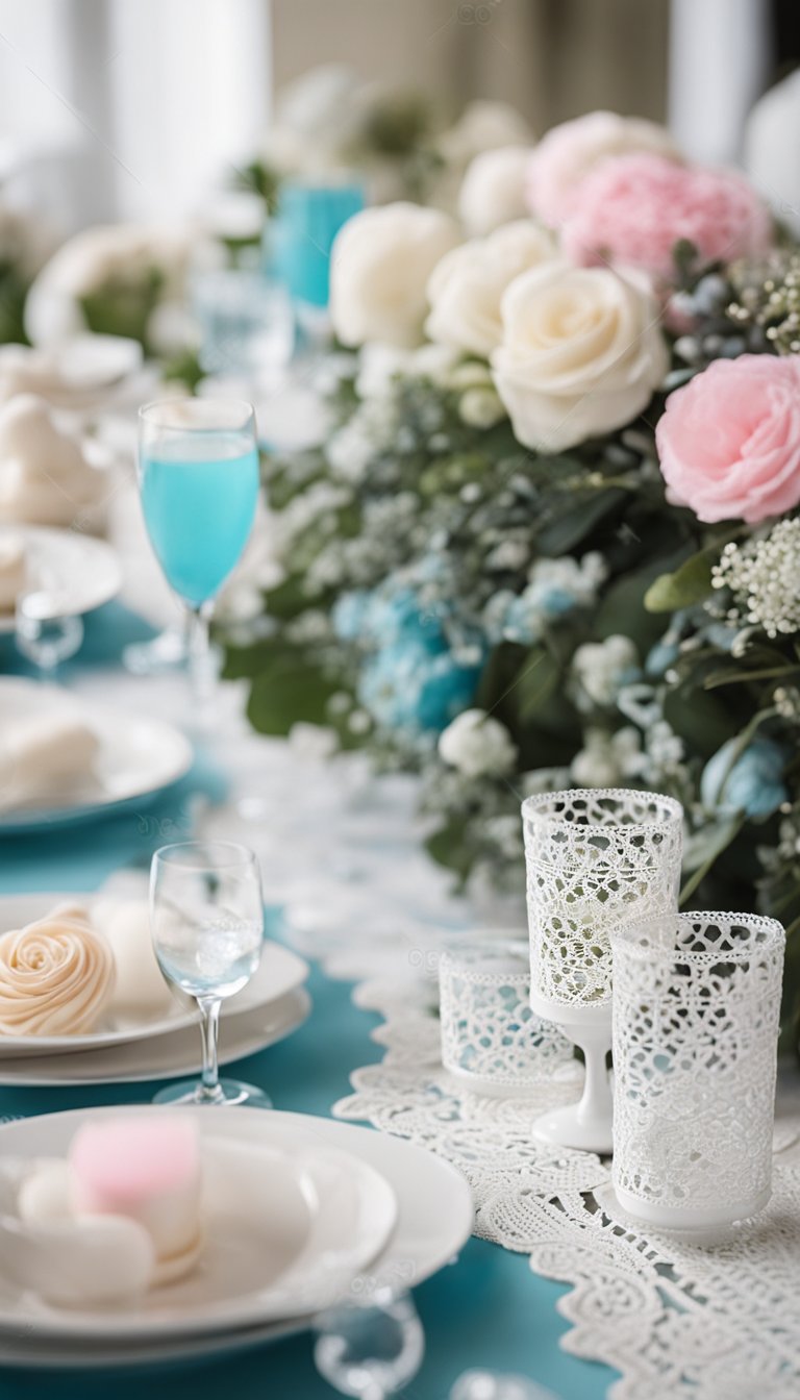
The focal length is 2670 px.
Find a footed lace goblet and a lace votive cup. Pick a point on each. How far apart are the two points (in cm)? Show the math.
Footed lace goblet: pixel (581, 915), depth ≈ 111.1 cm
Lace votive cup: pixel (695, 1067), depth ≈ 103.4 cm
Gap across the image ≈ 6.5 cm
Depth gap = 111.1 - 103.4 = 7.7 cm
Total distance = √(gap across the image² + depth gap²) = √(6.5² + 7.7²) = 10.1 cm
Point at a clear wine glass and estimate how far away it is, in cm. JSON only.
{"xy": [198, 508], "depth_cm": 144.2}
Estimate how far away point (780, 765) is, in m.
1.224
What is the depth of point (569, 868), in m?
1.116
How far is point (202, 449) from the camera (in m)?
1.418
